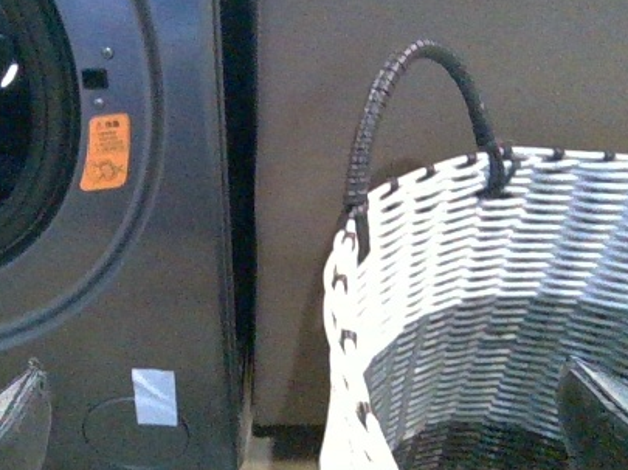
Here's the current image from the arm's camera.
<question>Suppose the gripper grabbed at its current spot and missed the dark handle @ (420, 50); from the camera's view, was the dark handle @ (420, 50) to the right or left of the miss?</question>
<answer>right</answer>
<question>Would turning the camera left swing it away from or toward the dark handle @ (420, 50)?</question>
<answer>away from</answer>
